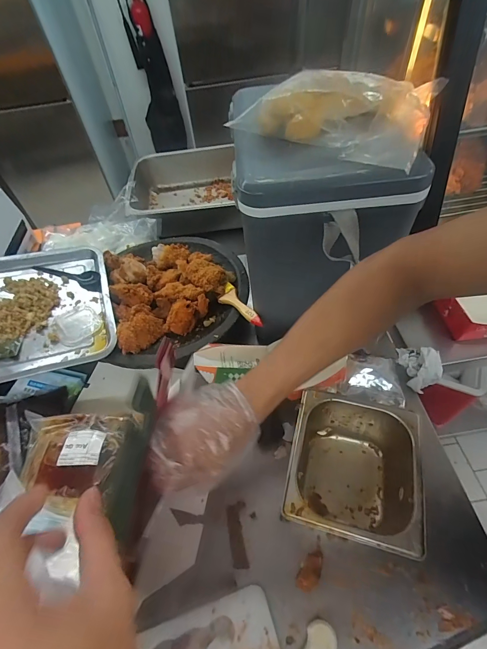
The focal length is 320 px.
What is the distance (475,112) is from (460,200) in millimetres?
155

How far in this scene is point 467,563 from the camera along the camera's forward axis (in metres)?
0.422

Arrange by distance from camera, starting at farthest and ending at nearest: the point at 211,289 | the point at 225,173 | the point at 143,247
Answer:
1. the point at 225,173
2. the point at 143,247
3. the point at 211,289

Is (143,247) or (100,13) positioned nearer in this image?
(143,247)

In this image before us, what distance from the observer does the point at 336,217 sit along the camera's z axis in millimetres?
417

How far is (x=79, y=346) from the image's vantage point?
0.585 metres

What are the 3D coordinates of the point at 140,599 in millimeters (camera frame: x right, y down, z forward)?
(-133, 358, 422)

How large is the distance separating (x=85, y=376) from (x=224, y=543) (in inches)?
15.42

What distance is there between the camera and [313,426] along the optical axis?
0.532 m

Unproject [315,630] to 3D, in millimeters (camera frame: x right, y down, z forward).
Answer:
(85, 360, 381)

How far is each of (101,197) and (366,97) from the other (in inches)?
80.80

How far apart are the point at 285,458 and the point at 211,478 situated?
0.688 ft

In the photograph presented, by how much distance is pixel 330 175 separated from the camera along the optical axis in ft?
1.294

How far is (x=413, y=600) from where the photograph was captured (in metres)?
0.405

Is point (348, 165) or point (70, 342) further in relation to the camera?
point (70, 342)

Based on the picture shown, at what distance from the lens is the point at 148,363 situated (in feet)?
1.869

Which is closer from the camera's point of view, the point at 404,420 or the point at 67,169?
the point at 404,420

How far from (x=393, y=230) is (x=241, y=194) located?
0.212 meters

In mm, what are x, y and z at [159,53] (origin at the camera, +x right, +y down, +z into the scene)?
(-467, -1508, 1801)

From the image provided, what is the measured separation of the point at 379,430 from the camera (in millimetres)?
482

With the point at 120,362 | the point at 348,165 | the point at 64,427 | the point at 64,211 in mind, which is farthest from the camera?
the point at 64,211

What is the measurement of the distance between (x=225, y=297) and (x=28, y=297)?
37.3 cm

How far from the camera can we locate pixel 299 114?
0.413 metres
